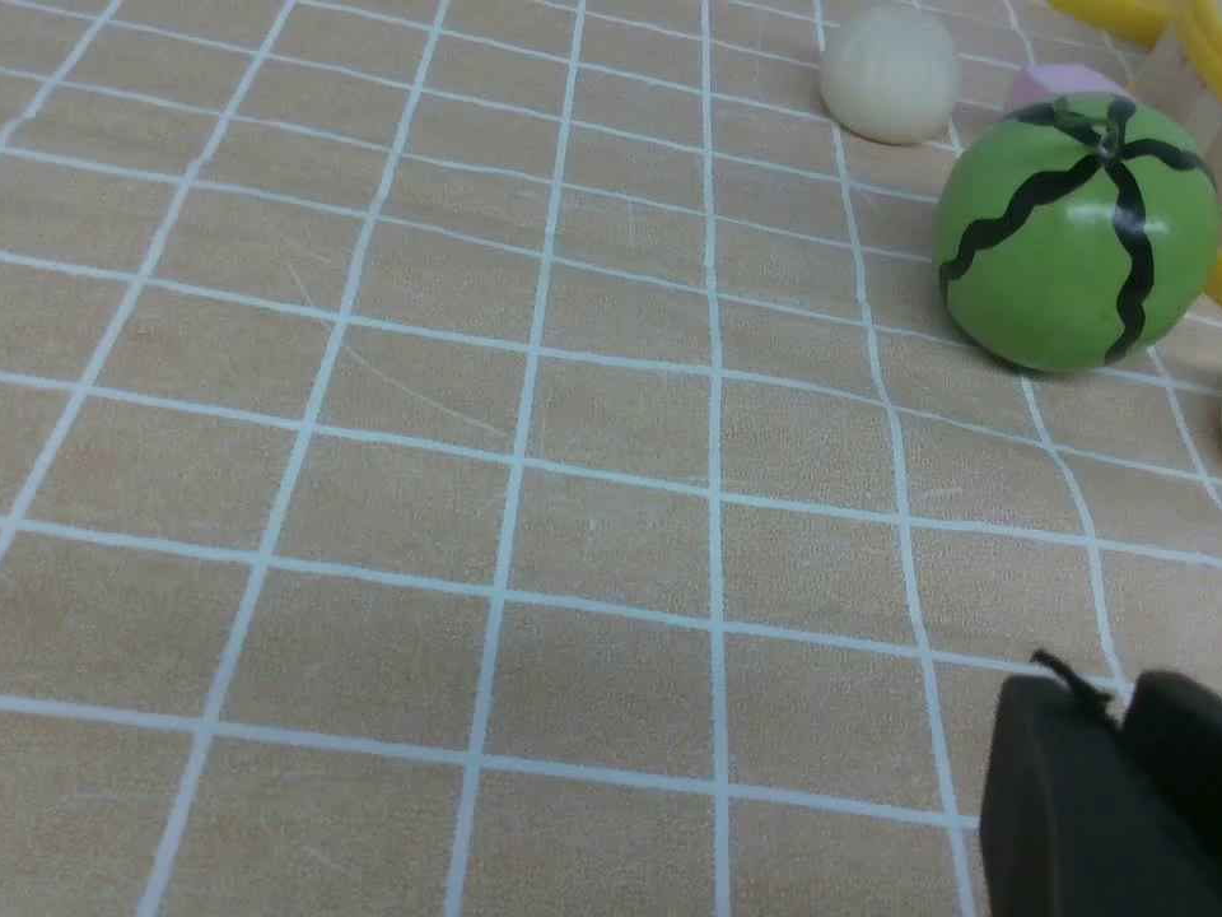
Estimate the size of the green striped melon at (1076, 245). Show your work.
Real size ≈ 7.2 cm
Edge pixels: (1076, 96), (1076, 369)
Size in the image = 369 - 96 = 273 px
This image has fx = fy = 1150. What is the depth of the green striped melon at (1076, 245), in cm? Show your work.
Depth = focal length · real size / size in the image = 1150 · 7.2 / 273 = 30.3 cm
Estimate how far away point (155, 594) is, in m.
0.224
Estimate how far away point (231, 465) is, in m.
0.249
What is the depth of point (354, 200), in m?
0.321
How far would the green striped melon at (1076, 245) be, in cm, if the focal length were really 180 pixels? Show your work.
Depth = focal length · real size / size in the image = 180 · 7.2 / 273 = 4.7 cm
